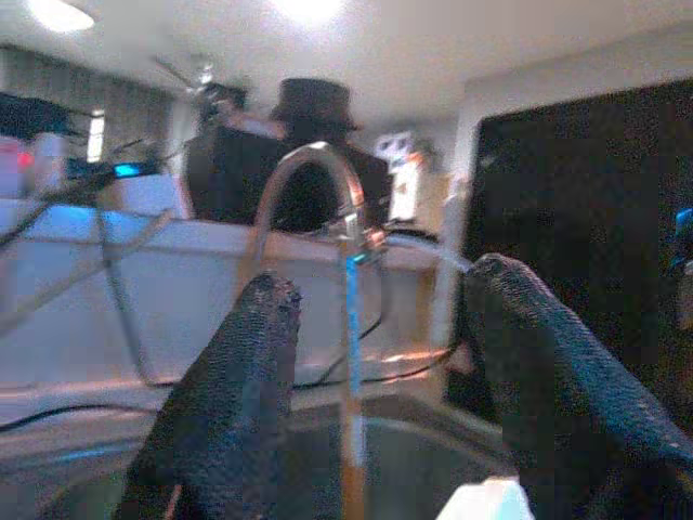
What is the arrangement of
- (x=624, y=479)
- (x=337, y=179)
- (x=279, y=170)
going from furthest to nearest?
1. (x=279, y=170)
2. (x=337, y=179)
3. (x=624, y=479)

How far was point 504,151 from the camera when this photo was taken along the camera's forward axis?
0.612 meters

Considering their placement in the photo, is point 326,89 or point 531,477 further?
point 326,89

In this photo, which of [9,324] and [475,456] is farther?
[475,456]

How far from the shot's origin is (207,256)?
0.538 metres

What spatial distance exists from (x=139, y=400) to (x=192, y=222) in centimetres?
21.3

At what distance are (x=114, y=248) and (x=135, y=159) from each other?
0.103 m

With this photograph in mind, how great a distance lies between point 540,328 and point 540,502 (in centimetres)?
2.7

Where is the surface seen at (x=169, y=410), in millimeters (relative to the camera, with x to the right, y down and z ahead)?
(-26, 21, 63)

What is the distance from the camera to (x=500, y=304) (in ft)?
0.280

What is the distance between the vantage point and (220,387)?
0.211 feet

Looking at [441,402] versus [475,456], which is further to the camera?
[441,402]

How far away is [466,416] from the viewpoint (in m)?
0.643

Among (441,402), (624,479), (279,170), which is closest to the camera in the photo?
(624,479)

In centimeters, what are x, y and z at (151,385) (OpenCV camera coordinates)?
(-22.9, 14.1, 50.6)

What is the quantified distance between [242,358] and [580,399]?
0.167 ft

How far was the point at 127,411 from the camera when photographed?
0.494 meters

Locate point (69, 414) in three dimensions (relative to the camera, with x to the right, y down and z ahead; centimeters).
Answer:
(-30.0, 16.2, 46.8)

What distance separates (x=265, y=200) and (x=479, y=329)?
453 millimetres

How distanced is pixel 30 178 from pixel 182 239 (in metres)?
0.157

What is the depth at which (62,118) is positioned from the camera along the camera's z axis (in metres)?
0.472

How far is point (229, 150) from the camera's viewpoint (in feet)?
2.086

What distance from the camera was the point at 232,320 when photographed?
3.15 inches
